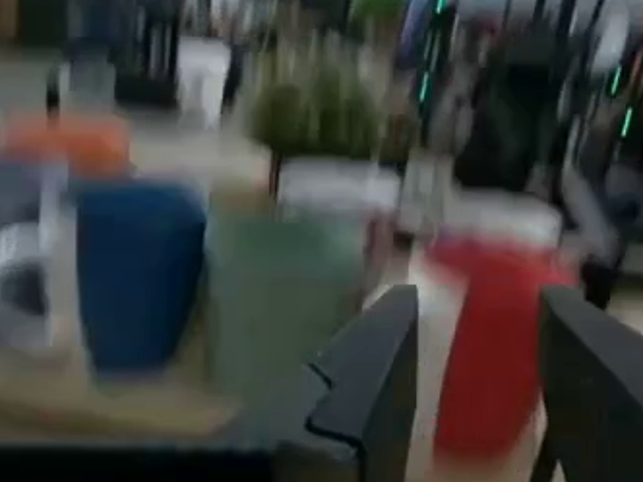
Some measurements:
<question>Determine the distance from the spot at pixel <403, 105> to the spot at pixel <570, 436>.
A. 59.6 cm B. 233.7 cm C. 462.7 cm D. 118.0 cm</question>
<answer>A</answer>
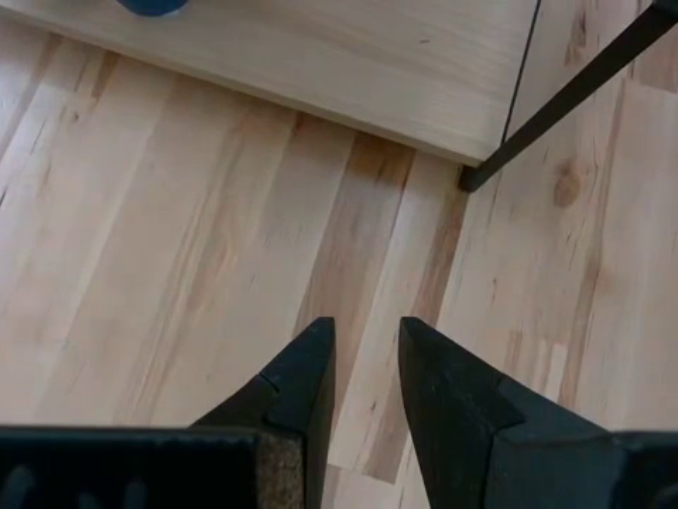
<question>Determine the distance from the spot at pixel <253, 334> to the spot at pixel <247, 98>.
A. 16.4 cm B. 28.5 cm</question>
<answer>A</answer>
